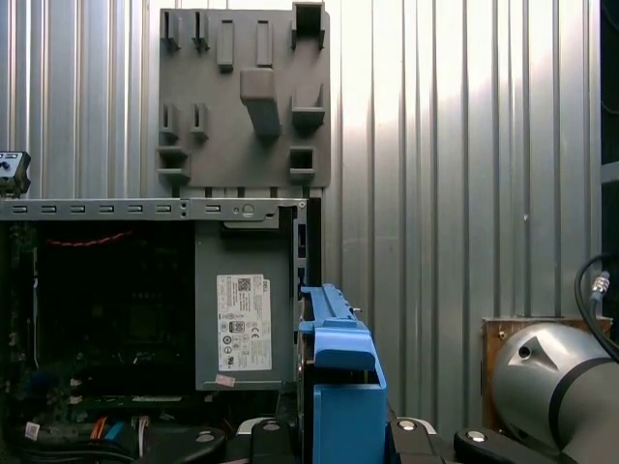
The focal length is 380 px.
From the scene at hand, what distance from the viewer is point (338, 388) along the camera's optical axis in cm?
10.7

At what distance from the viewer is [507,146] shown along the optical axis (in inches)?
18.83

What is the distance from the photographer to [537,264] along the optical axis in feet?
1.57

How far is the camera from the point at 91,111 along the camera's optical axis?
1.514 ft

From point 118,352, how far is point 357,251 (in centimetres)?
30.4

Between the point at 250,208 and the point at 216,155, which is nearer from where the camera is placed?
the point at 250,208

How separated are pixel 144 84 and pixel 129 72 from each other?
25mm

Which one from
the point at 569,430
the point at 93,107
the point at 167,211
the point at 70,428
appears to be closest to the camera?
the point at 167,211

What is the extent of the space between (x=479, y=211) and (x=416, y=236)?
86 millimetres

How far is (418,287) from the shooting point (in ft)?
1.55

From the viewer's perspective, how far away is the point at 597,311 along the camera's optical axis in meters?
0.47

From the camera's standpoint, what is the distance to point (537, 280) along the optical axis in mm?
477

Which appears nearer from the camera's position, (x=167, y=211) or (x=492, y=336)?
(x=167, y=211)

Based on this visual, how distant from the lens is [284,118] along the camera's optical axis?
46.1 centimetres

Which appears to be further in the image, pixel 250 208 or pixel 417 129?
pixel 417 129

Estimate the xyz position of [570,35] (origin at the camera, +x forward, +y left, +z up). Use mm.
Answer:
(483, -332, 258)

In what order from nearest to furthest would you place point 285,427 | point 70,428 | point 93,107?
point 285,427
point 70,428
point 93,107

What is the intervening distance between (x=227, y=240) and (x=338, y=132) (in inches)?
9.20

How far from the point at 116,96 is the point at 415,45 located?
375 mm

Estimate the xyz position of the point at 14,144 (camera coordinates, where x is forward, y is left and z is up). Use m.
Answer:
(0.458, 0.359, 0.112)

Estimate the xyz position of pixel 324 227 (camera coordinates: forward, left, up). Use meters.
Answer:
(0.470, -0.018, 0.011)

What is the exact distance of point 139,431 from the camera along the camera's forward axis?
40.6 cm

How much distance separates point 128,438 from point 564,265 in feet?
1.81
